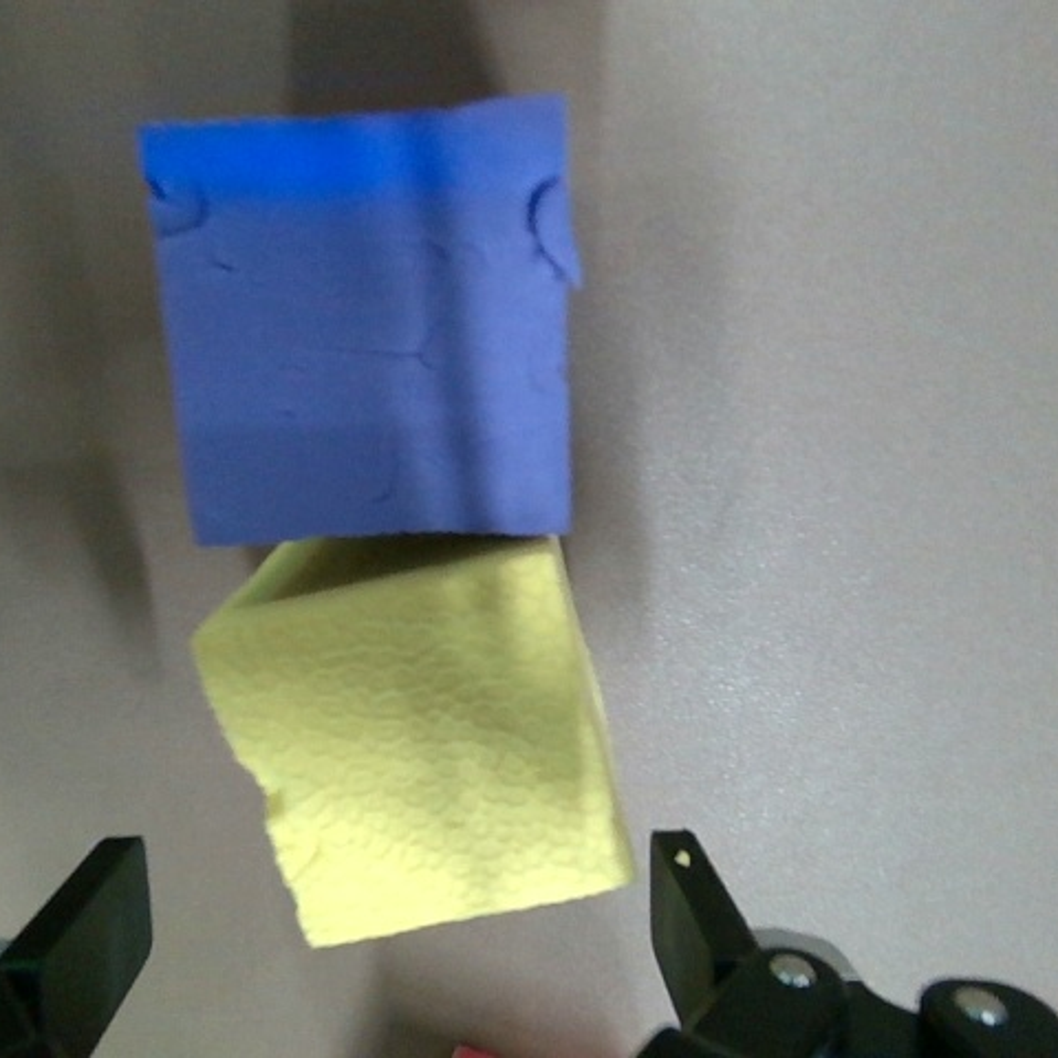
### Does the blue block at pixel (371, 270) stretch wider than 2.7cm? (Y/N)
Y

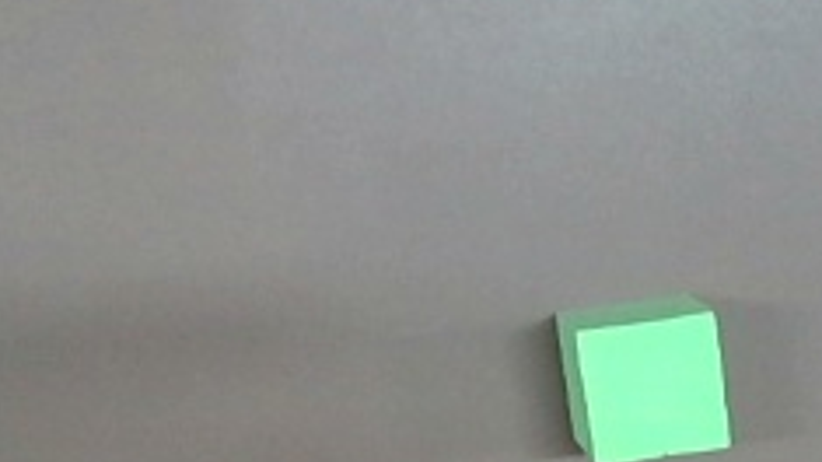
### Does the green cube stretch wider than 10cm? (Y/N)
N

